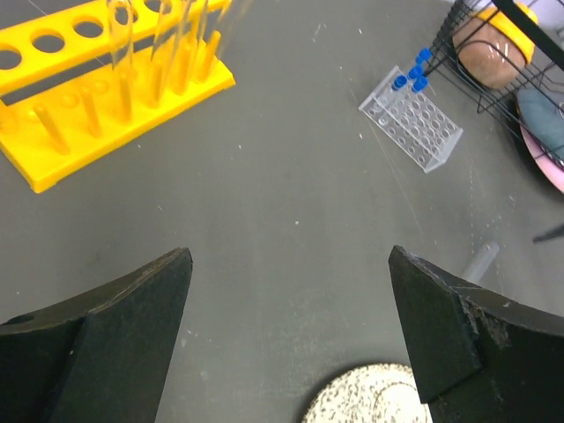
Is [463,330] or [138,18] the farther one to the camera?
[138,18]

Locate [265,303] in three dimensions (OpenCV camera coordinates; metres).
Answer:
(-0.021, 0.091, 0.343)

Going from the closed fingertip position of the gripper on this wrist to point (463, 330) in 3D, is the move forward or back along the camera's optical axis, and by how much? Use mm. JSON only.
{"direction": "back", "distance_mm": 65}

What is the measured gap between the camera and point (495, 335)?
0.233 feet

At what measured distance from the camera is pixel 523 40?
52.0cm

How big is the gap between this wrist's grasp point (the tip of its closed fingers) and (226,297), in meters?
0.202

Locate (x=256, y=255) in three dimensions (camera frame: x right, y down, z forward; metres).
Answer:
(-0.031, 0.044, 0.356)

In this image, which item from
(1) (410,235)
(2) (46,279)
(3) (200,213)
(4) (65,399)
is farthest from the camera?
(1) (410,235)

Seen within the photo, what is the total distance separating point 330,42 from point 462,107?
24.2 cm

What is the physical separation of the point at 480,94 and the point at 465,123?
0.081 m

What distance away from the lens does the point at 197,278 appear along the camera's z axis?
12.91 inches

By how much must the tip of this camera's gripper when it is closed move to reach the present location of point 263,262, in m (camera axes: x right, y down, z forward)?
(-0.024, 0.033, 0.207)

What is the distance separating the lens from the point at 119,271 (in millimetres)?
305

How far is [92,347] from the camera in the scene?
7.7cm

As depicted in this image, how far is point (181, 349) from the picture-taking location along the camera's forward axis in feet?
0.995

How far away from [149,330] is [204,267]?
22.9 cm

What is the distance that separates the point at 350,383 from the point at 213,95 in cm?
34.3

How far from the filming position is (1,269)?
275 millimetres

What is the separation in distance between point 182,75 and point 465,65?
0.455 m

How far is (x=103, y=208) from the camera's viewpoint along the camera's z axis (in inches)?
12.43

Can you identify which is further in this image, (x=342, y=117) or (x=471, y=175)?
(x=471, y=175)

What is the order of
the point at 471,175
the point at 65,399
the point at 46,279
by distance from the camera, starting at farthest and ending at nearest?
the point at 471,175 > the point at 46,279 > the point at 65,399

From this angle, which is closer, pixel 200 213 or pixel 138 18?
pixel 138 18

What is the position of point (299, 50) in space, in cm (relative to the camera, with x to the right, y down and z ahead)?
(1.7, -21.9, 46.4)

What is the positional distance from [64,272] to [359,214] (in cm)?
30.8

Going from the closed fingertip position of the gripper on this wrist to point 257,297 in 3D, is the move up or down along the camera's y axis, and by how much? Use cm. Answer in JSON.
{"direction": "down", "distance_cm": 6.6}

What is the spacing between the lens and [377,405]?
13.65 inches
